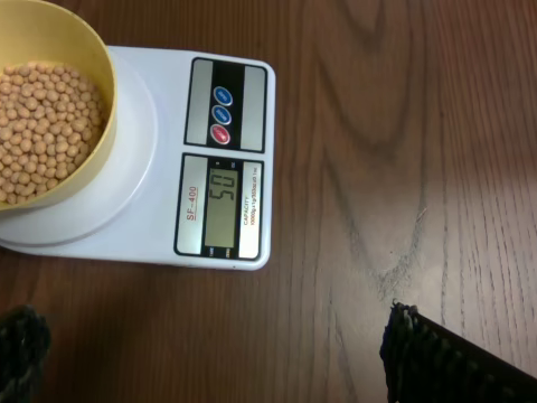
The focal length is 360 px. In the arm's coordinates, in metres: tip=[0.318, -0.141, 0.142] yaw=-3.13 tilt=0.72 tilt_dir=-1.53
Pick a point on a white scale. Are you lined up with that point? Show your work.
White scale: at (172, 207)
Spot straight below the gripper: (221, 311)
Error right in the image: about -0.031 m
Error up in the image: about 0.064 m
Image right, in the arm's axes = (cos(yaw), sin(yaw)) = (cos(-3.13), sin(-3.13)) = (-1.000, -0.012)
Image up, in the arm's axes = (-sin(yaw), cos(yaw)) = (0.012, -1.000)
Move = error right * image right + error up * image up = -0.031 * (-1.000, -0.012) + 0.064 * (0.012, -1.000) = (0.032, -0.064) m
New position = tip + move = (0.318, -0.141) + (0.032, -0.064) = (0.350, -0.205) m
Length of the move = sqrt(0.032^2 + (-0.064)^2) = 0.072 m
Lined up (within 0.02 m)? 0.072 >= 0.02, so no
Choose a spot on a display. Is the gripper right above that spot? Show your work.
Display: at (222, 177)
Spot straight below the gripper: (221, 311)
Error right in the image: about 0.000 m
Error up in the image: about 0.087 m
Image right, in the arm's axes = (cos(yaw), sin(yaw)) = (cos(-3.13), sin(-3.13)) = (-1.000, -0.012)
Image up, in the arm's axes = (-sin(yaw), cos(yaw)) = (0.012, -1.000)
Move = error right * image right + error up * image up = 0.000 * (-1.000, -0.012) + 0.087 * (0.012, -1.000) = (0.001, -0.087) m
New position = tip + move = (0.318, -0.141) + (0.001, -0.087) = (0.319, -0.228) m
Length of the move = sqrt(0.001^2 + (-0.087)^2) = 0.087 m
Lined up (within 0.02 m)? 0.087 >= 0.02, so no
